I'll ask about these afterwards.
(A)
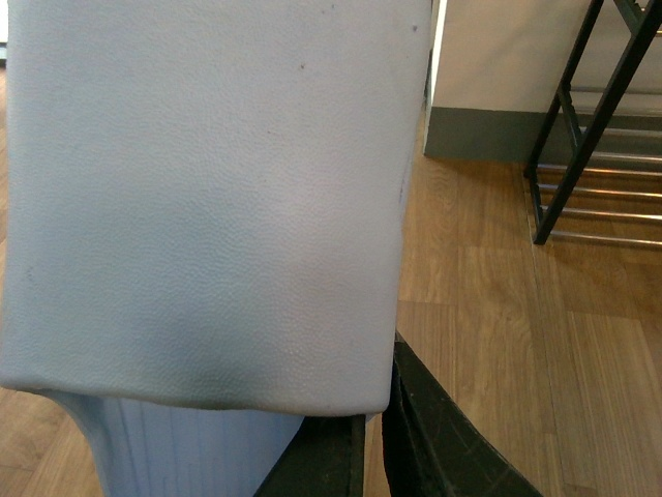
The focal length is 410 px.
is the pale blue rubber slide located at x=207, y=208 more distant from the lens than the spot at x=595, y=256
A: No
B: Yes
A
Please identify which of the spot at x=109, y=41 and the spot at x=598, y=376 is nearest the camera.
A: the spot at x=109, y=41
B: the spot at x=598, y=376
A
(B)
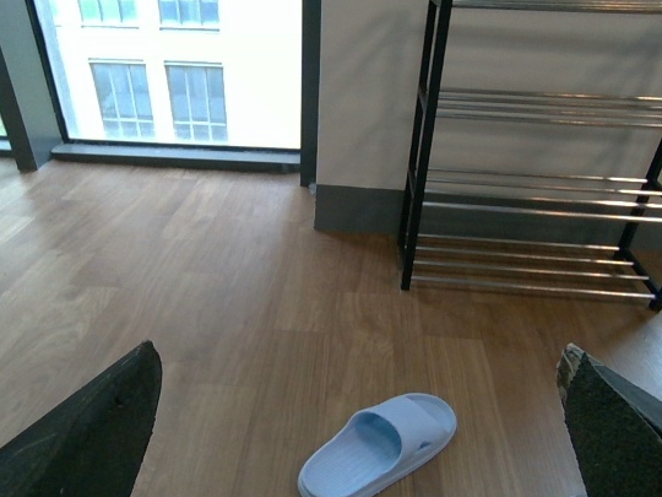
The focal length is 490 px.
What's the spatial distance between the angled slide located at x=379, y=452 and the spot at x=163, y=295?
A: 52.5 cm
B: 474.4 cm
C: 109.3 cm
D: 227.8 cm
A
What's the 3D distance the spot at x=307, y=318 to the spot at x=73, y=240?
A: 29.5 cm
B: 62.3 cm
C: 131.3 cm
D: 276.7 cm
B
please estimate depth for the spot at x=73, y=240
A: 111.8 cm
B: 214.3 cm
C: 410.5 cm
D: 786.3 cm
A
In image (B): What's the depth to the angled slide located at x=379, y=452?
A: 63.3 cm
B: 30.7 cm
A
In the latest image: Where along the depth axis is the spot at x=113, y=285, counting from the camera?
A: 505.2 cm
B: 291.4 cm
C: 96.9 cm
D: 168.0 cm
C
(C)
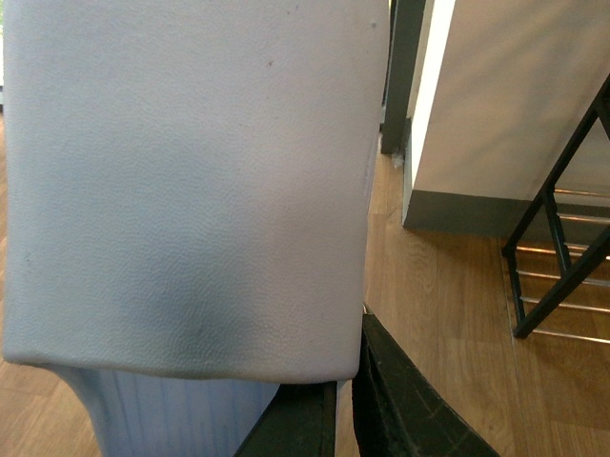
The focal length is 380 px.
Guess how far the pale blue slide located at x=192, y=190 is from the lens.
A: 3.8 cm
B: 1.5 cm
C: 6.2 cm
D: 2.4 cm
C
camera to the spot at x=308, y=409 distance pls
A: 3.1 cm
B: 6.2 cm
B
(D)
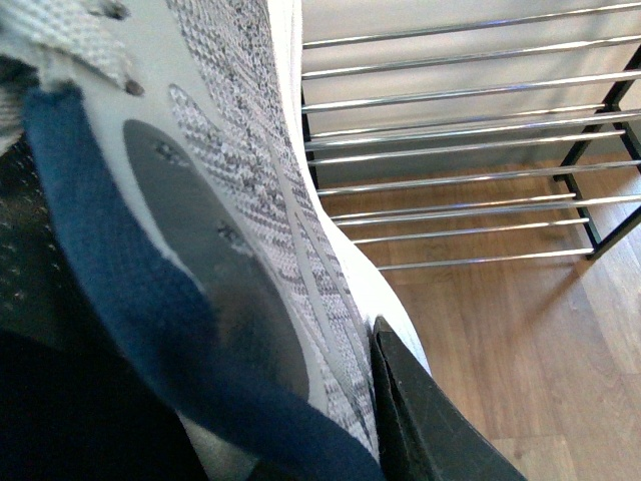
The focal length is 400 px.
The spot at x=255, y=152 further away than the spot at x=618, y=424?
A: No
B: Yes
A
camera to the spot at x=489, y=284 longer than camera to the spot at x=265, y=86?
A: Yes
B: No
A
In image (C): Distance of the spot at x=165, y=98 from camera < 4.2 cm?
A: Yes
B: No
B
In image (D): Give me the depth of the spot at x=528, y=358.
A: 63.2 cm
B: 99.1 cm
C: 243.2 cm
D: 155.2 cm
A
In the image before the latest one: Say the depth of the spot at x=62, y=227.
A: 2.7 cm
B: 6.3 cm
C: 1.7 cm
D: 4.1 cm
B
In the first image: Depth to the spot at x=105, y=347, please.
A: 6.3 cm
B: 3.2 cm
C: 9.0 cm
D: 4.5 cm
A
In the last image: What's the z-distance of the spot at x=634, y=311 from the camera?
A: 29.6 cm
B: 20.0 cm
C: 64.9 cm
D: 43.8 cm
C
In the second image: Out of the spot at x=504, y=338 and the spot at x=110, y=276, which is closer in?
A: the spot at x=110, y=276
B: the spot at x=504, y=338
B
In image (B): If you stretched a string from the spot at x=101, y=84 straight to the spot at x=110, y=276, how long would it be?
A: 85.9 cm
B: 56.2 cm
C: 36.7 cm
A
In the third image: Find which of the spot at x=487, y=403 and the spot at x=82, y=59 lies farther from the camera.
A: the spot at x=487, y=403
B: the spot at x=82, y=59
A
